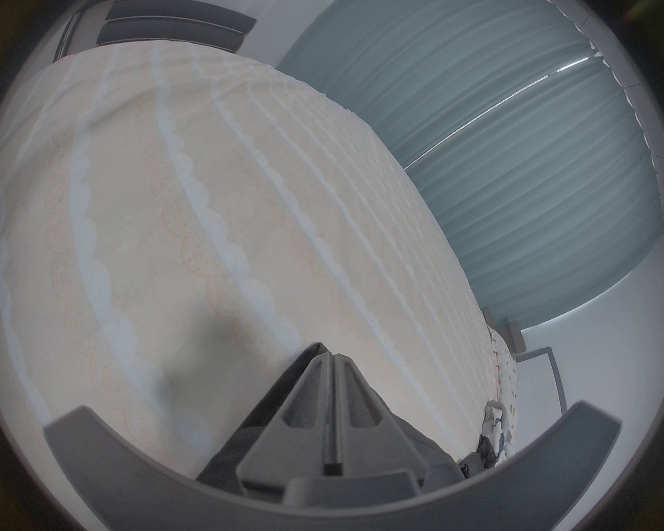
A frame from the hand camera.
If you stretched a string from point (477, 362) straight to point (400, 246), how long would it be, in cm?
roughly 53.6 centimetres
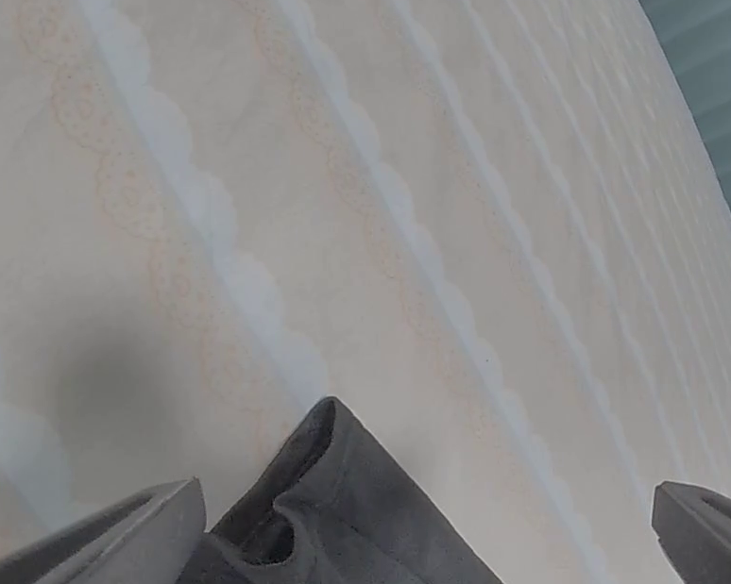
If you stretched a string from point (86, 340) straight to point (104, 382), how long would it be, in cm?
roughly 1.2 centimetres
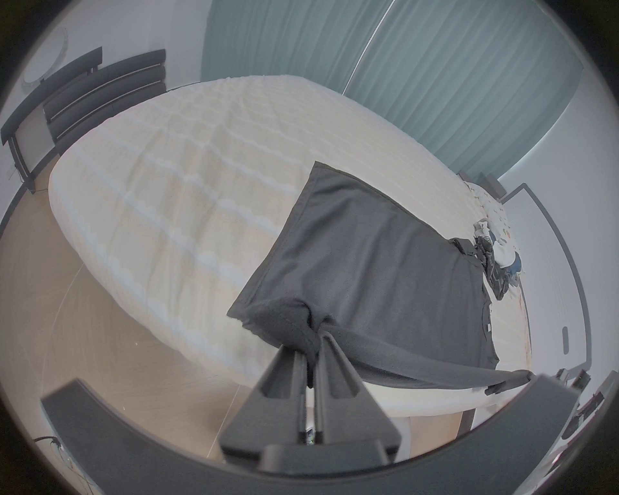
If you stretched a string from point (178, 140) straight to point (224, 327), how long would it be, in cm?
roughly 32.6 centimetres
